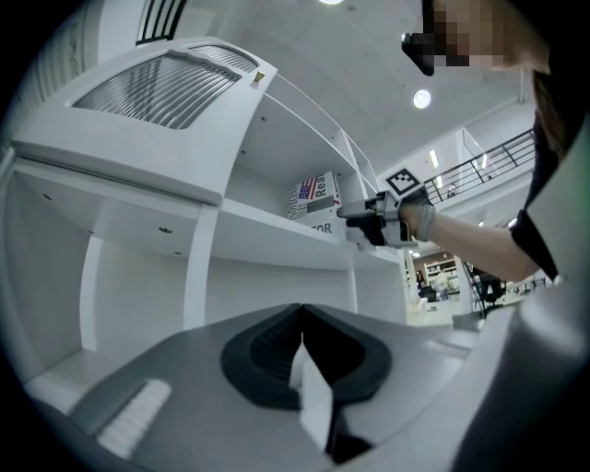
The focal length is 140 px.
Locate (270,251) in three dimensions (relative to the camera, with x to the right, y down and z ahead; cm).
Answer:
(-5.1, 3.0, 26.4)

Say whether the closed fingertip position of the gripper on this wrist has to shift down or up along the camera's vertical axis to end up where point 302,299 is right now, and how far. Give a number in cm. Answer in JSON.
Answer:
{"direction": "down", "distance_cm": 17.4}

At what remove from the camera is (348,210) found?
0.299 m

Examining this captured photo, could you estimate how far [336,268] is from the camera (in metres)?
0.569

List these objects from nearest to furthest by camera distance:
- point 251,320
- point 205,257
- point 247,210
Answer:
point 251,320 → point 205,257 → point 247,210

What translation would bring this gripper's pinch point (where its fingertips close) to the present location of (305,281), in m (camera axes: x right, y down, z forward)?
(0.023, 0.118, 0.391)

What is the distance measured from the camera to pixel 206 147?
0.354ft

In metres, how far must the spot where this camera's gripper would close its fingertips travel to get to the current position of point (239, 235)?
0.125

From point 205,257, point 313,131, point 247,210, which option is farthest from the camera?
point 313,131

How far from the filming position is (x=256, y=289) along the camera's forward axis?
1.241ft

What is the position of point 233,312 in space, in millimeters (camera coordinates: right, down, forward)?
(-167, 204, 320)

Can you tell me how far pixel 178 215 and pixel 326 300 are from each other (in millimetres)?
579

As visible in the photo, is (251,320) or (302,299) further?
(302,299)

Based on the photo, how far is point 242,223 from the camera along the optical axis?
0.495 ft

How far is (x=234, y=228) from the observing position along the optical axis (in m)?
0.160

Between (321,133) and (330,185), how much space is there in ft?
1.414

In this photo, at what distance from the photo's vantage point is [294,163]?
441 mm

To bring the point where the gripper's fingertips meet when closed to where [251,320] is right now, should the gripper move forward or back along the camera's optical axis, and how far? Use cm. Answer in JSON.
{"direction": "back", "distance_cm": 3.3}

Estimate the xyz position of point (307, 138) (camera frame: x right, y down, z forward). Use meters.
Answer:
(0.029, -0.281, 0.354)

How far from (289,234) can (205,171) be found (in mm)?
124

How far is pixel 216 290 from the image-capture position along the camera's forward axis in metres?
0.309

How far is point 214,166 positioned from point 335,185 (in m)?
0.353

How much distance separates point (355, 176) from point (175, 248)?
562 millimetres

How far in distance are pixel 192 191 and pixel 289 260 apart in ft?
0.944

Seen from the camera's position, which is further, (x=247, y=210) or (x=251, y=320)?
(x=247, y=210)

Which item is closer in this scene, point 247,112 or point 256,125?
point 247,112

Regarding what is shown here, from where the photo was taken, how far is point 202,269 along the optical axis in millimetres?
97
